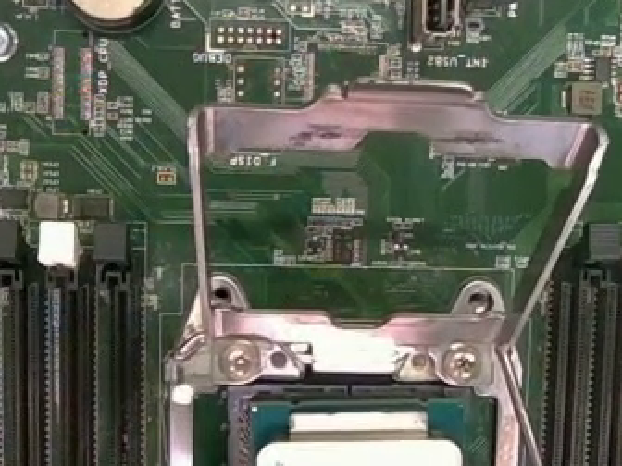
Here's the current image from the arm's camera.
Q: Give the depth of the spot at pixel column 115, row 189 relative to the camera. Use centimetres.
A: Maybe 15.4 centimetres.
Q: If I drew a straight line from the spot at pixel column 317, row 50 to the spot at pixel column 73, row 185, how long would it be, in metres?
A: Roughly 0.059 metres in a straight line.
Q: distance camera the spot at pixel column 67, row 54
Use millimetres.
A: Roughly 152 millimetres.
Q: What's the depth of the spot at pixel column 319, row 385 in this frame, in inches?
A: About 6.1 inches.
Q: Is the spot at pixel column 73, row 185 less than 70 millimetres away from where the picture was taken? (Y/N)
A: N
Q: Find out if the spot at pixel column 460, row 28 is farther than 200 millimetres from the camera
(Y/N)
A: N
